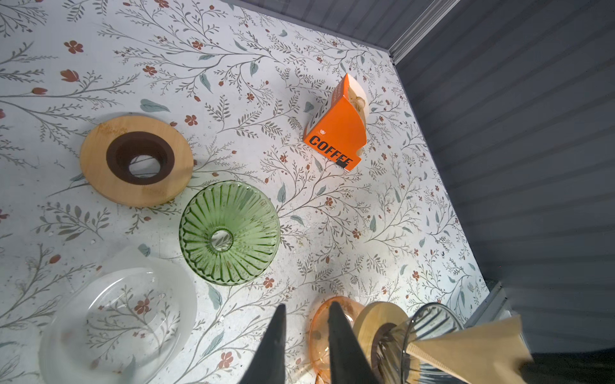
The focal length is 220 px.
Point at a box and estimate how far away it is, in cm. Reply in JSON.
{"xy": [334, 133], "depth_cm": 36.2}
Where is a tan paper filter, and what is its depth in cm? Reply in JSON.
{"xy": [483, 354], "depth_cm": 15.8}
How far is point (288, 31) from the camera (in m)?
0.471
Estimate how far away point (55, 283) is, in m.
0.196
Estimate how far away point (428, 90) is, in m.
0.678
